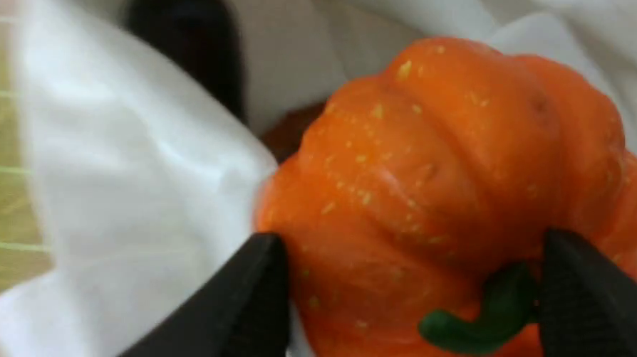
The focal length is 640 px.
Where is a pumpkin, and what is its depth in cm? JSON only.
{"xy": [461, 155], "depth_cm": 11.2}
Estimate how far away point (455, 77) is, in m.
0.118
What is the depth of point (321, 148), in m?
0.120
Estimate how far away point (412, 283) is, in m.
0.110
